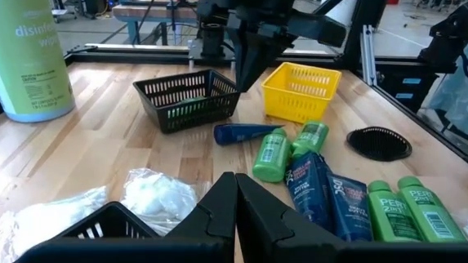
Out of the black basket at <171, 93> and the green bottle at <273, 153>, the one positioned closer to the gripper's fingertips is the green bottle.
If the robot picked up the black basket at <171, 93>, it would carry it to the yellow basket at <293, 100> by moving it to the right in the frame.
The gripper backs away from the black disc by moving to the left.
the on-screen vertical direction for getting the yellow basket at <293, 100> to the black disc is down
